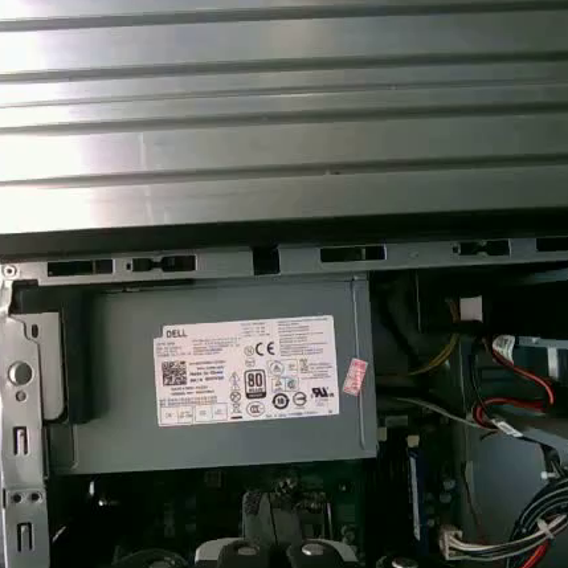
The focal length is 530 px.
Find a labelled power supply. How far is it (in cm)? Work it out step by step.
Position in the image: (212, 368)
Endpoints: (204, 282), (214, 465)
Apparent size = √((214 − 204)² + (465 − 282)²) = 183 px
Physical size ≈ 7.8 cm
Distance = focal length × physical size / apparent size = 530 × 7.8 / 183 = 22.6 cm
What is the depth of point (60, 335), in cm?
21.1
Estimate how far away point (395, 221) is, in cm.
21.6
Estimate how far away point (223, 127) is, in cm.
38.5
